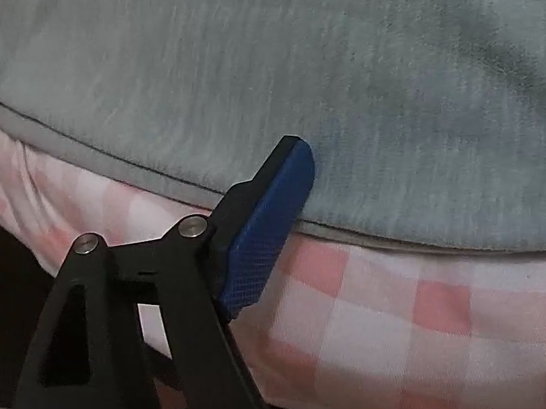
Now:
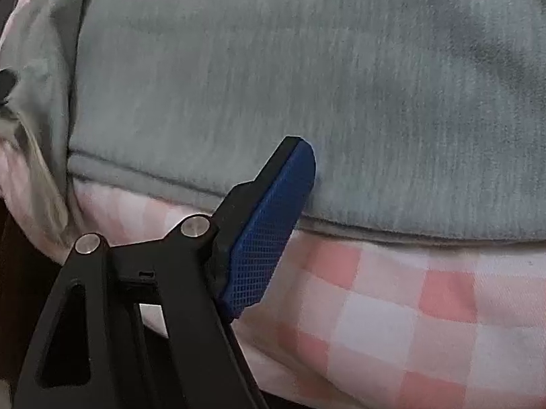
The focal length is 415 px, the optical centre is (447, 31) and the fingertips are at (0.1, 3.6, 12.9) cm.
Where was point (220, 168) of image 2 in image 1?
[195, 157]
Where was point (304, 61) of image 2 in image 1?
[291, 46]
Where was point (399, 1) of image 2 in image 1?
out of view
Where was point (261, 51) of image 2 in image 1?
[242, 30]
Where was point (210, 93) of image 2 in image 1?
[180, 72]
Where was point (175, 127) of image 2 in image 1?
[141, 107]
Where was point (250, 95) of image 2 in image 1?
[227, 79]
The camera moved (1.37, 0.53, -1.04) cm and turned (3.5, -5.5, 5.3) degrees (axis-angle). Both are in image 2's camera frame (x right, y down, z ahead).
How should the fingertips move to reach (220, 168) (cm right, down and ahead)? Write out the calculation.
In image 1: (195, 157)
Lens distortion: too large to triangulate
Depth ≈ 12.6 cm
Right of the camera ≈ -8.1 cm
Down from the camera ≈ 4.9 cm
Offset = (right, down, depth) − fingertips = (-8.1, 4.9, 12.6) − (0.1, 3.6, 12.9) = (-8.2, 1.3, -0.3) cm
Would closing now pinch that exact spot? no
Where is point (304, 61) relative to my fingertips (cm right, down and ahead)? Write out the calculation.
In image 1: (291, 46)
Lens distortion: small
Corrected for the turn = (291, 46) rotated by (-3.5, 5.5, -5.3) degrees = (337, 83)
Disparity in x = 337 − 304 = 33 px
Pixels from centre = 337 − 447 = -110 px
Depth = (focal length × move right − pixels from centre × move ahead) / disparity = (415 × 1.37 − (-110) × (-1.04)) / 33 = (568.55 − 114.4) / 33 = 454.15 / 33 = 13.8 cm
Right of the camera ≈ -5.0 cm
Down from the camera ≈ 1.0 cm
Offset = (right, down, depth) − fingertips = (-5.0, 1.0, 13.8) − (0.1, 3.6, 12.9) = (-5.1, -2.6, 0.9) cm
Would closing now pinch that exact spot? no
